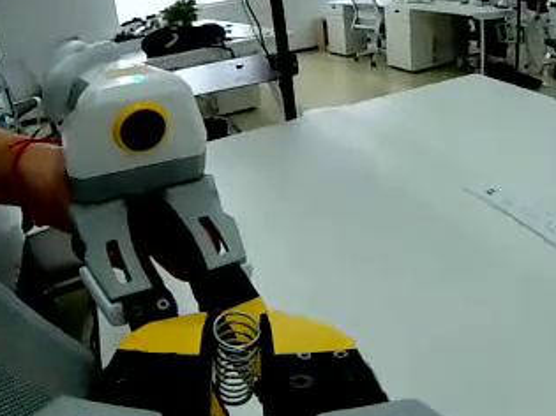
Can you see whether pixel (493, 66) or pixel (52, 260) is farther from the camera?
The more distant is pixel (493, 66).

which of pixel (295, 189) and pixel (376, 4) does the camera see from farther away
Probably pixel (376, 4).

Estimate how far from the lens pixel (59, 222) is.
Maybe 0.221 metres.

Work out which of pixel (80, 23) and pixel (76, 231) is closer to the camera.
Pixel (76, 231), by the look of it.

How far would I have to move to get from pixel (59, 222) to pixel (376, 4) in a straight line?
It comes to 4.403 metres.

